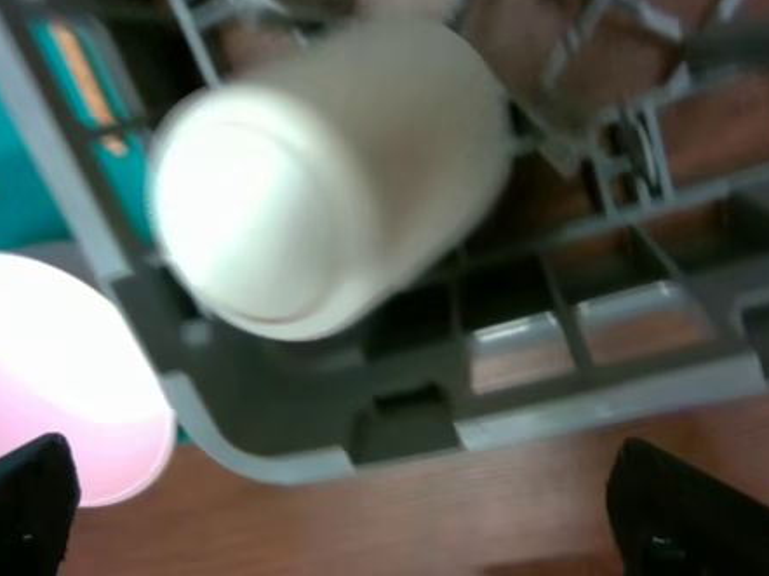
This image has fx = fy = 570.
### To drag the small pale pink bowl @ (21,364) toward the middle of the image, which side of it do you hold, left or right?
Right

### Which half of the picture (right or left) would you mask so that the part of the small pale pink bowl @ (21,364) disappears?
Left

